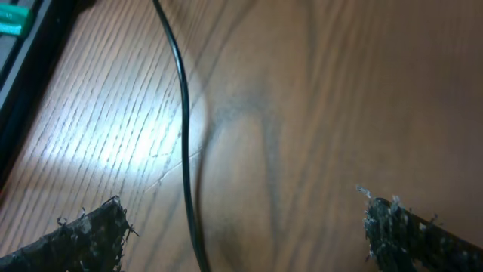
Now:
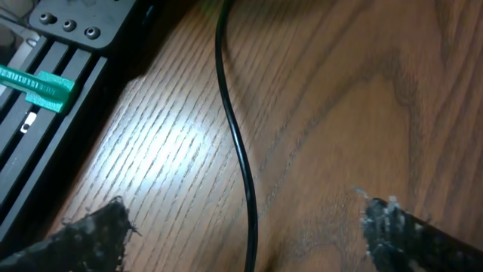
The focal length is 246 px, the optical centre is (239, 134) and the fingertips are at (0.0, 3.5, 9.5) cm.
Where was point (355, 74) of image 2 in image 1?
out of view
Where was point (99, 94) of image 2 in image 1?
[52, 23]
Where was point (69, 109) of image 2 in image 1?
[28, 32]
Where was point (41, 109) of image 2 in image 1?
[3, 36]
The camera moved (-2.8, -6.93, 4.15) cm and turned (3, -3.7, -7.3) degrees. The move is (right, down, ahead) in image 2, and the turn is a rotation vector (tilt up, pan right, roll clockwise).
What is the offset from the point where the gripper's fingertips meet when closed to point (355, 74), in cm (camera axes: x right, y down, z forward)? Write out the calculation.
Match in image 1: out of view, so can't triangulate
Depth ≈ 16.2 cm
Right of the camera = (x − centre x) × depth ÷ focal length = (355 − 239) × 16.2 ÷ 246 = 7.6 cm
Down from the camera = (y − centre y) × depth ÷ focal length = (74 − 134) × 16.2 ÷ 246 = -4.0 cm
Offset = (right, down, depth) − fingertips = (7.6, -4.0, 16.2) − (0.0, 3.5, 9.5) = (7.6, -7.5, 6.7) cm
Between the fingers? no
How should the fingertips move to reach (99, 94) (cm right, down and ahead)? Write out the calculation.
Match in image 1: (52, 23)
Lens distortion: small
Without the rotation = (52, 23) rotated by (-3, 3.7, 7.3) degrees = (93, 22)
Disparity in y = 22 − 94 = -72 px
Pixels from centre = 22 − 134 = -112 px
Depth = (focal length × move down − pixels from centre × move ahead) ÷ disparity = (246 × (-6.93) − (-112) × 4.15) ÷ (-72) = (-1704.78 − (-464.8)) ÷ (-72) = -1239.98 ÷ (-72) = 17.2 cm
Right of the camera ≈ -9.9 cm
Down from the camera ≈ -2.9 cm
Offset = (right, down, depth) − fingertips = (-9.9, -2.9, 17.2) − (0.0, 3.5, 9.5) = (-9.9, -6.4, 7.7) cm
Between the fingers? no
